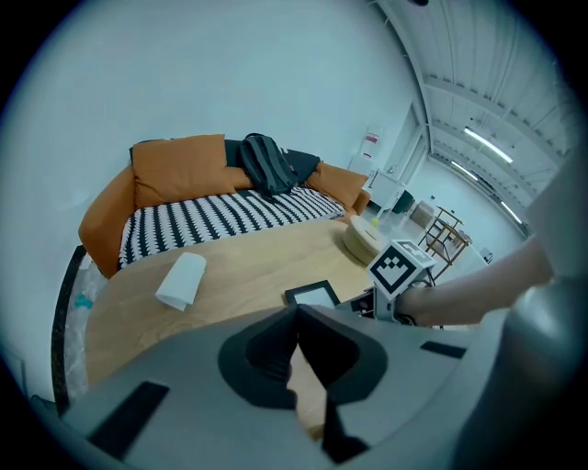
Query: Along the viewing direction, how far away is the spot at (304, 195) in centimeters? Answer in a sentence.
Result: Its depth is about 103.7 centimeters.
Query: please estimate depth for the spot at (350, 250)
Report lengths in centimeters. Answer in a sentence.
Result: It's about 50.9 centimeters away.
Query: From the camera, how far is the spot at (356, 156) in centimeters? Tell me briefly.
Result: 165.5 centimeters or so.
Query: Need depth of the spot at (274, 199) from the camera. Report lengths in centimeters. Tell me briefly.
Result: About 85.5 centimeters.
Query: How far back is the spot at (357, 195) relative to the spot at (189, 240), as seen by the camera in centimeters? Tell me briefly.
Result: 69.5 centimeters behind.
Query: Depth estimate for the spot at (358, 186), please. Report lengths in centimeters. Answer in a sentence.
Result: It's 111.7 centimeters away.
